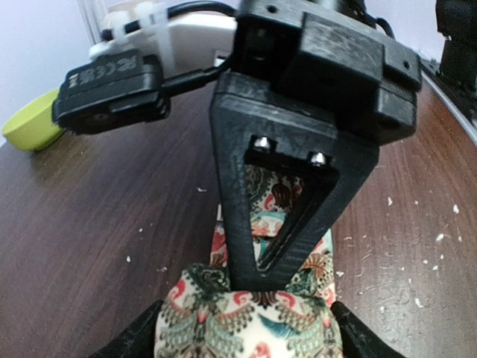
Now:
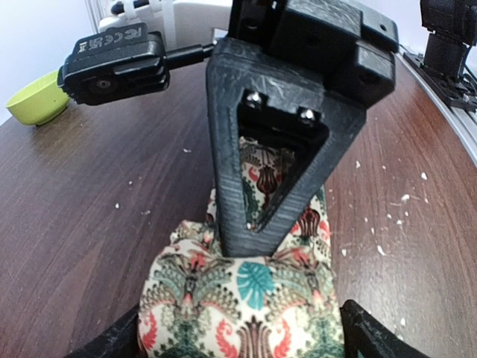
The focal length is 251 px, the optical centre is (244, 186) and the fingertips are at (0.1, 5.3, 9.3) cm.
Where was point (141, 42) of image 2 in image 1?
[136, 74]
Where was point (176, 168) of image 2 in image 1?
[191, 213]
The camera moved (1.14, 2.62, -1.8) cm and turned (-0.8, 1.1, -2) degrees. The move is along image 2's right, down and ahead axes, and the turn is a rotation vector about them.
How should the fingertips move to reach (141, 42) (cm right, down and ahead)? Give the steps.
In image 1: (136, 74)
Lens distortion: too large to triangulate
Estimated depth ≈ 9.1 cm
Right of the camera ≈ -4.5 cm
Down from the camera ≈ -6.3 cm
Offset = (right, down, depth) - fingertips = (-4.5, -6.3, 9.1) - (0.1, 5.3, 9.3) = (-4.6, -11.6, -0.2) cm
Between the fingers? no
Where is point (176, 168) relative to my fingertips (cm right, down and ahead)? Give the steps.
In image 1: (191, 213)
Lens distortion: small
Corrected for the turn = (191, 213) rotated by (0.8, -1.1, 2) degrees = (185, 208)
Shift in y = 208 - 168 = 40 px
Pixels from centre = 208 - 186 = 22 px
Depth = (focal length * move down - pixels from centre * move ahead) / shift = (251 * 2.62 - 22 * (-1.8)) / 40 = (657.62 - (-39.6)) / 40 = 697.22 / 40 = 17.4 cm
Right of the camera ≈ -4.9 cm
Down from the camera ≈ -1.3 cm
Offset = (right, down, depth) - fingertips = (-4.9, -1.3, 17.4) - (0.1, 5.3, 9.3) = (-5.0, -6.6, 8.1) cm
Between the fingers? no
